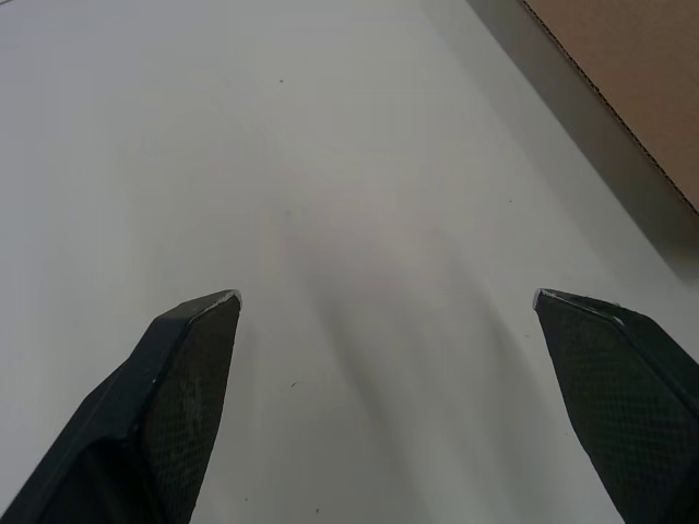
Guess how far point (617, 369) is from the lens. Give it in inches. Roughly is fine. -> ~3 inches
Measure point (617, 369) to point (283, 272), straight line. Give it in inches. Roughly is fine. -> ~4 inches
What's the camera's distance to point (434, 388), in inches? Roughly is fine. -> ~5 inches
How far is point (591, 349) from me, looking through this camera, in inches? Roughly is fine. -> ~3 inches
